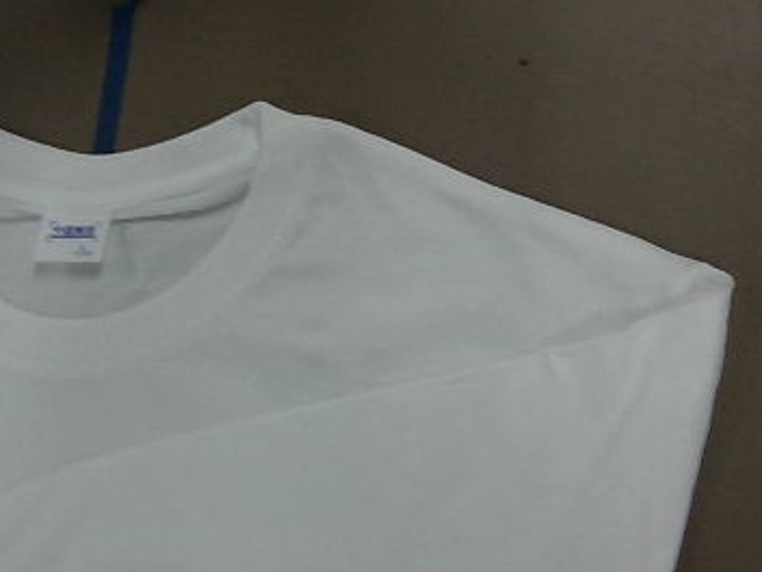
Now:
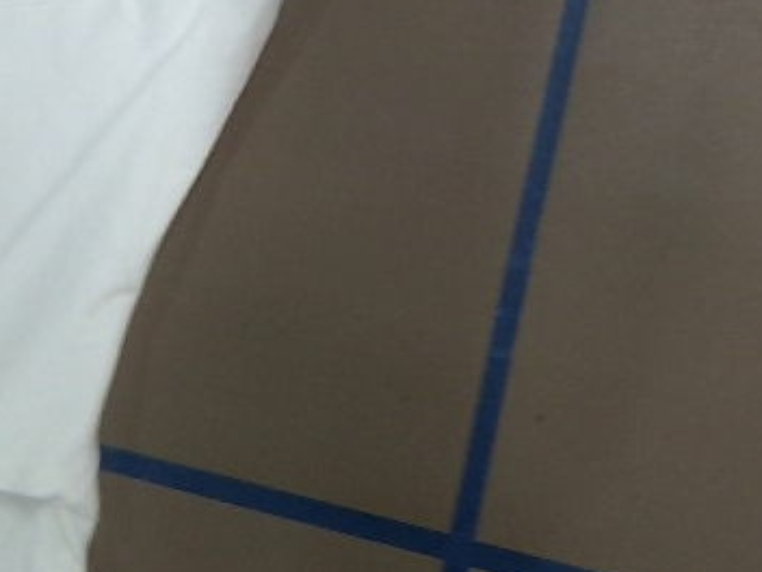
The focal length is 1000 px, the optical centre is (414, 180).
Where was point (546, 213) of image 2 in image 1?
out of view
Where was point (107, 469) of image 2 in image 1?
out of view
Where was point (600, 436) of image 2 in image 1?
out of view
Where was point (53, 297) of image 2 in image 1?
out of view
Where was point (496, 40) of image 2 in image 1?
out of view
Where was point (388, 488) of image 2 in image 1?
out of view
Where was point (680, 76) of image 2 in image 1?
out of view
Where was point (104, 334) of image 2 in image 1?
out of view
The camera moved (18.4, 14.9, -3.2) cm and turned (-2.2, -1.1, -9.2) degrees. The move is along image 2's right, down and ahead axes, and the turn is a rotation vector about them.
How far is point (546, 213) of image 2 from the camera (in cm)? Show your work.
Same point in image 1: out of view, so can't triangulate
Estimated depth ~ 41.6 cm
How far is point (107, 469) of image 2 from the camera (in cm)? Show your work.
Same point in image 1: out of view, so can't triangulate
Estimated depth ~ 40.9 cm
